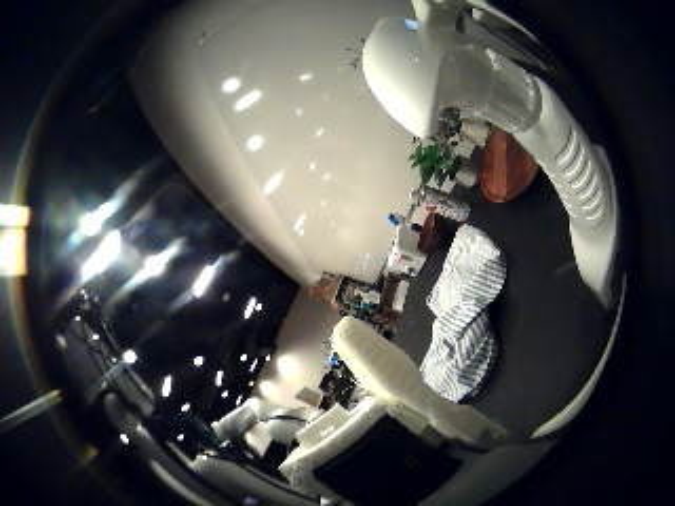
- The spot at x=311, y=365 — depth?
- approximately 430.9 cm
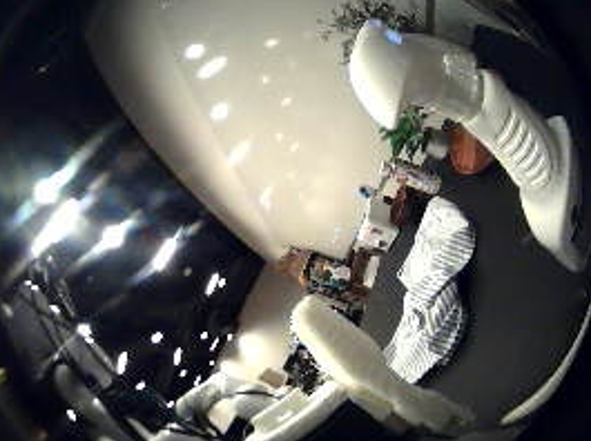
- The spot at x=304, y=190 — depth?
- approximately 139.7 cm
